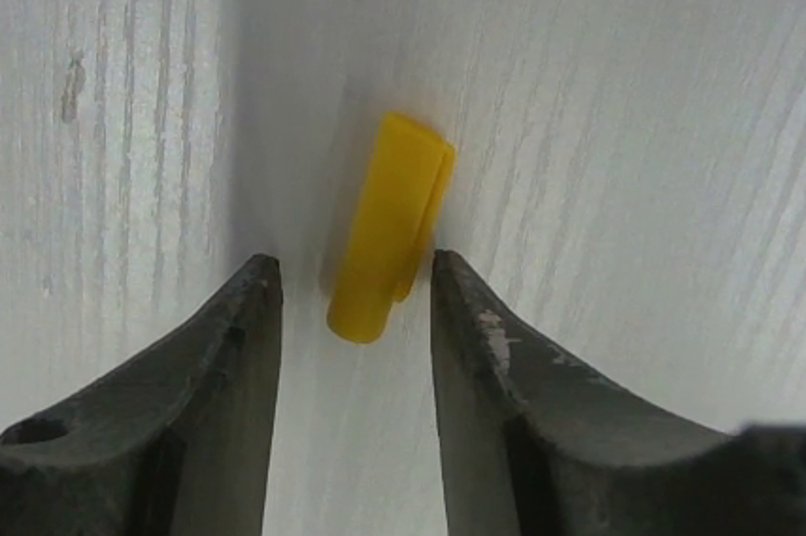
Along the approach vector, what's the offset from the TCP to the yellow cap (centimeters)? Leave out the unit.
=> 0.6
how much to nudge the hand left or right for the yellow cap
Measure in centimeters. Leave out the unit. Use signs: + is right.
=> 0.9
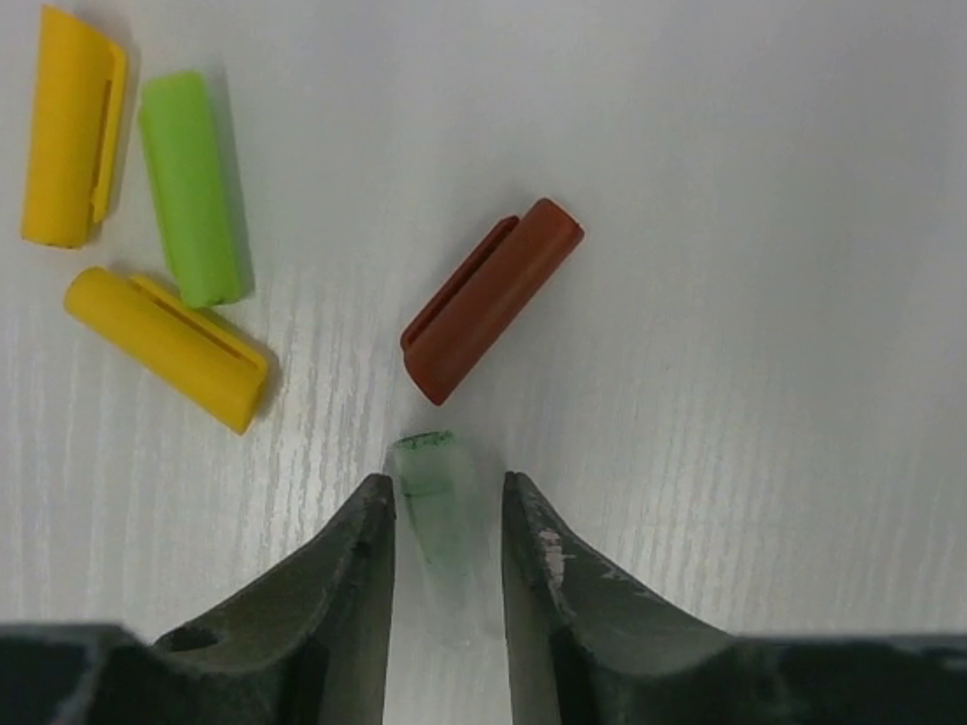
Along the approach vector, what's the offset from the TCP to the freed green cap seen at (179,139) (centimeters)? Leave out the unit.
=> 4.2
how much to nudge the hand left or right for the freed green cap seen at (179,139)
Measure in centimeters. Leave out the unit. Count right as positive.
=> -4.8
